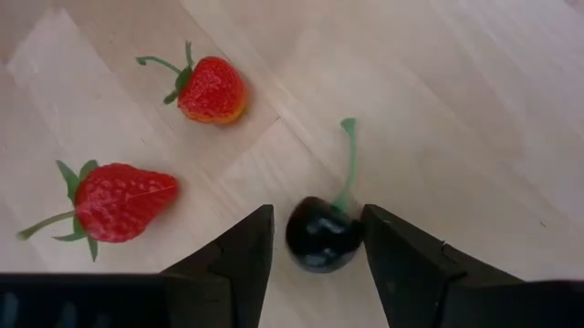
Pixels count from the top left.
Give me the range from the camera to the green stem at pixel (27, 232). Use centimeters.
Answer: Roughly 14.6 cm.
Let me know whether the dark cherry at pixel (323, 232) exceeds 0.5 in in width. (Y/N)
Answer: Y.
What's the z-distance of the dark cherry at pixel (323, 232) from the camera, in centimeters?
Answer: Roughly 9.4 cm.
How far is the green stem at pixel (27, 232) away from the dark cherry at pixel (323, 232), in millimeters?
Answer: Roughly 153 mm.
